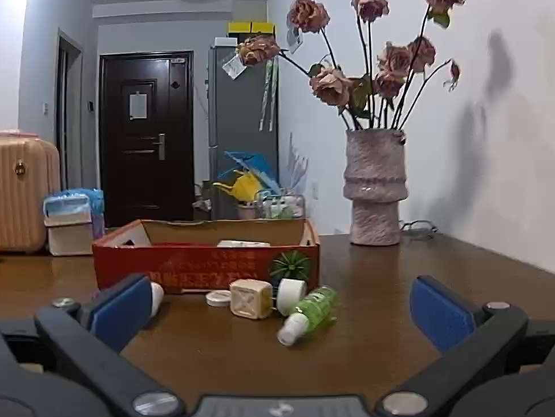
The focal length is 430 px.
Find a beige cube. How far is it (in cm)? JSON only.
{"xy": [250, 298], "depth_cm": 48.7}
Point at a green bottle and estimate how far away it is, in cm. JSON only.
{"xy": [310, 312], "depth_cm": 44.8}
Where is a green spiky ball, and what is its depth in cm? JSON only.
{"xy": [291, 265], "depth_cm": 56.9}
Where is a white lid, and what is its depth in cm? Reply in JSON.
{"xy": [217, 298], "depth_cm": 54.3}
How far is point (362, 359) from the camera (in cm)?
38.2
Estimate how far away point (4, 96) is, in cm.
258.5
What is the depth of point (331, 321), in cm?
48.0
